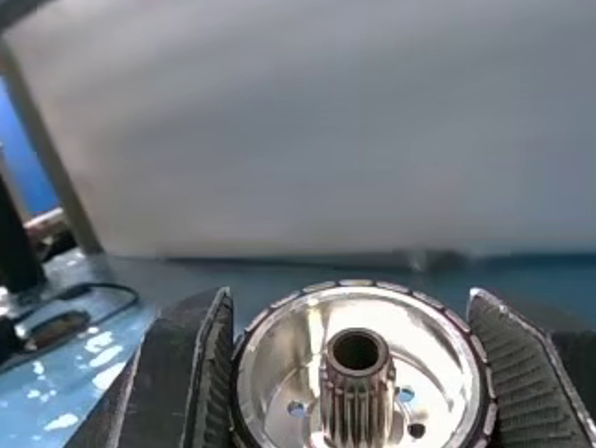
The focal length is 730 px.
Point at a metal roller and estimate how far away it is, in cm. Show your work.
Location: (361, 389)
Opposite edges: (235, 430), (489, 430)
Apparent size = 489 - 235 = 254 px
True size ≈ 2.9 cm
Distance = focal length × true size / apparent size = 730 × 2.9 / 254 = 8.3 cm
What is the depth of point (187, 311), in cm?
9.0
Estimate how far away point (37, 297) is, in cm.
114.7
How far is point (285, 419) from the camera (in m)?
0.090
